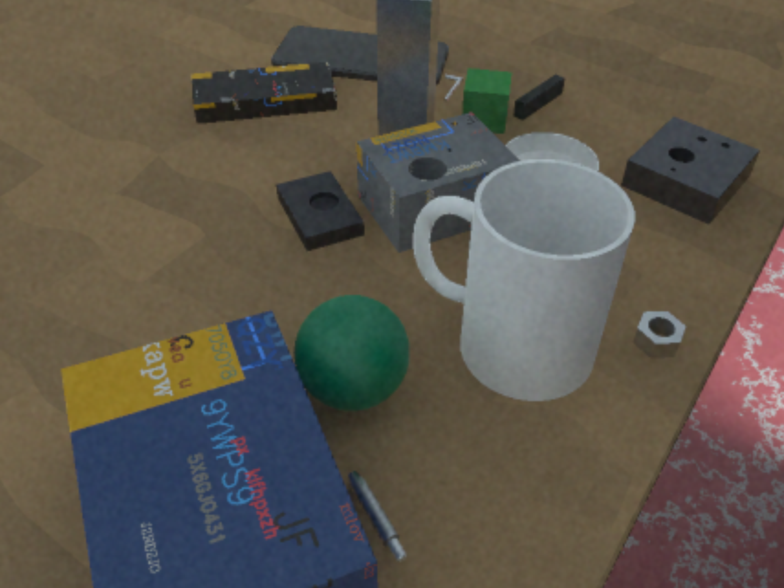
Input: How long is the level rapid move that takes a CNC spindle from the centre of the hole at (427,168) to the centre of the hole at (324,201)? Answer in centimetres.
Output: 7 cm.
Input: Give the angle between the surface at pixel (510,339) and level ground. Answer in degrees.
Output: 90°.
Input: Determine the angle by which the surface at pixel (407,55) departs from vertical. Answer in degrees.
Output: 0°.
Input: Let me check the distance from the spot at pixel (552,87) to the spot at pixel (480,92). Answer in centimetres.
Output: 8 cm.
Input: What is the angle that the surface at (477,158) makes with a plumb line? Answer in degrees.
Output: 90°.
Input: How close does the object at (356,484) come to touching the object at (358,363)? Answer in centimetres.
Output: 3 cm.
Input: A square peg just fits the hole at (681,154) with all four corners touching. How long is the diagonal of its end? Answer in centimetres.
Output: 2 cm.
